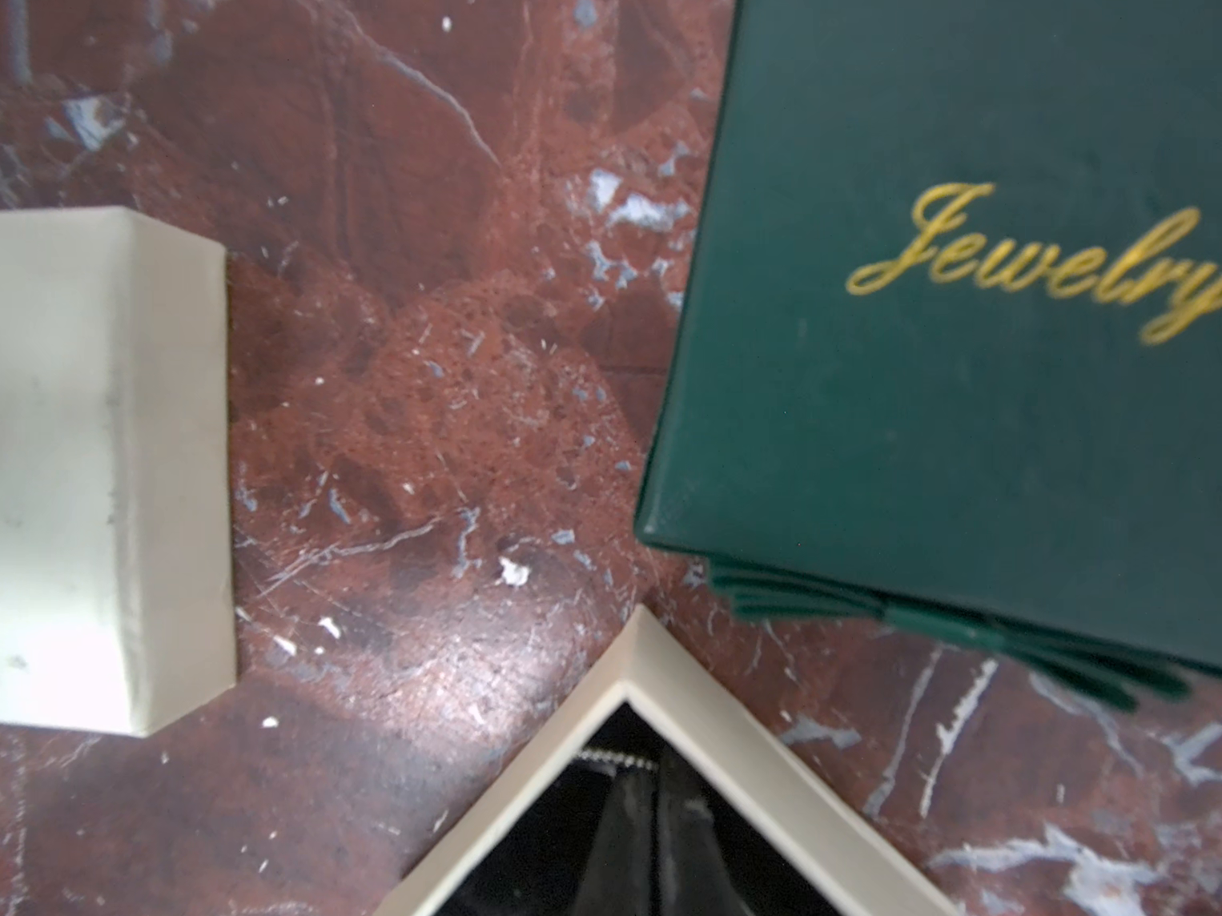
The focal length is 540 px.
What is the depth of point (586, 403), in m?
0.108
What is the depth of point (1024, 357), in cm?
6.7
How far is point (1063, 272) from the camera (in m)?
0.066
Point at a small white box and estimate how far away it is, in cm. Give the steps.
Pixel: (66, 601)
Edge pixels: (66, 210), (66, 727)
Span in the image = 727 − 210 = 517 px
Physical span ≈ 8.5 cm
Depth = focal length × physical span ÷ span in the image = 540 × 8.5 ÷ 517 = 8.9 cm
